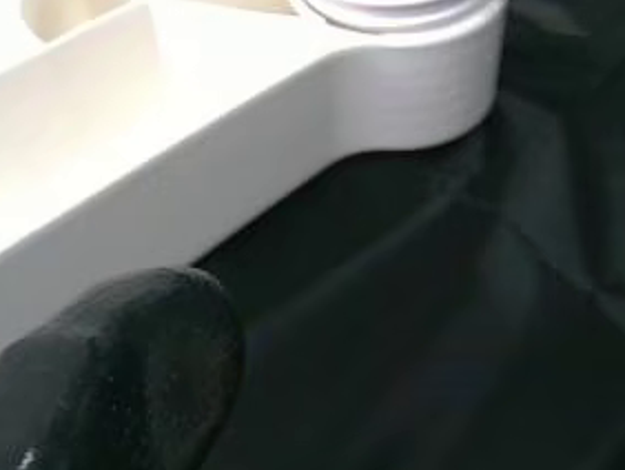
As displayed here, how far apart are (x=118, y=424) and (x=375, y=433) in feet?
0.31

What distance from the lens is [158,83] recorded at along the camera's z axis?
207 mm

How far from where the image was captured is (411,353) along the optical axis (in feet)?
0.57

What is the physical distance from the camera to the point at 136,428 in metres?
0.08

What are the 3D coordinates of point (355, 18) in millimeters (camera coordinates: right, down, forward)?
(10, -49, 204)

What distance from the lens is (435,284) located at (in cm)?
18.6

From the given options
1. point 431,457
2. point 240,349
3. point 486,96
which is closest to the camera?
point 240,349

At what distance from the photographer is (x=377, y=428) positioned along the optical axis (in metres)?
0.16

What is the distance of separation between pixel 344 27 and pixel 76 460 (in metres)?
0.16

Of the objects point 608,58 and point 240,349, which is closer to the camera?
point 240,349

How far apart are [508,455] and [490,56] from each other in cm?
10.1

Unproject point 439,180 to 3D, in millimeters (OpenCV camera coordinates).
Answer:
(30, -13, 211)

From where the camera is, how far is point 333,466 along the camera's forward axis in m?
0.16

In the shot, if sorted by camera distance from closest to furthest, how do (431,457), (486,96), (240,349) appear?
(240,349) < (431,457) < (486,96)

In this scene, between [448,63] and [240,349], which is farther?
[448,63]

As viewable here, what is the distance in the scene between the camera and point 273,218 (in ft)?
0.67

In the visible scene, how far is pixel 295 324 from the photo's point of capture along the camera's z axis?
0.594ft

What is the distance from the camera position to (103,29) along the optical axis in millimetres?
194

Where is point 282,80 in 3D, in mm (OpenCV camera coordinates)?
(-6, -32, 190)

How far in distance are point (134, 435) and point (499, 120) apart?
168mm

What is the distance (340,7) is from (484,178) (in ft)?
0.17

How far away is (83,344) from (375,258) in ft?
0.40

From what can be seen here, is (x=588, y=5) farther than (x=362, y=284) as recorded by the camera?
Yes
